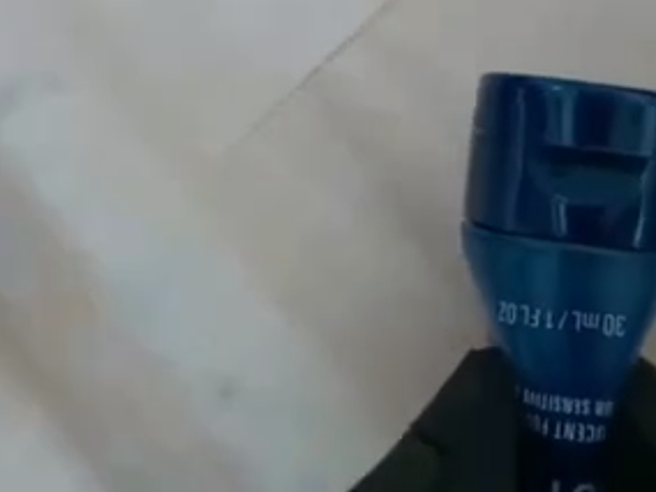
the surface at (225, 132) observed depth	124 millimetres.
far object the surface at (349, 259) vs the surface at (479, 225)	The surface at (349, 259).
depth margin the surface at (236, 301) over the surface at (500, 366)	32 millimetres.
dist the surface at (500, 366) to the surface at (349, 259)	34 millimetres.
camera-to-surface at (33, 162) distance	135 millimetres.
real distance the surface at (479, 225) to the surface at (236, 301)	49 millimetres.
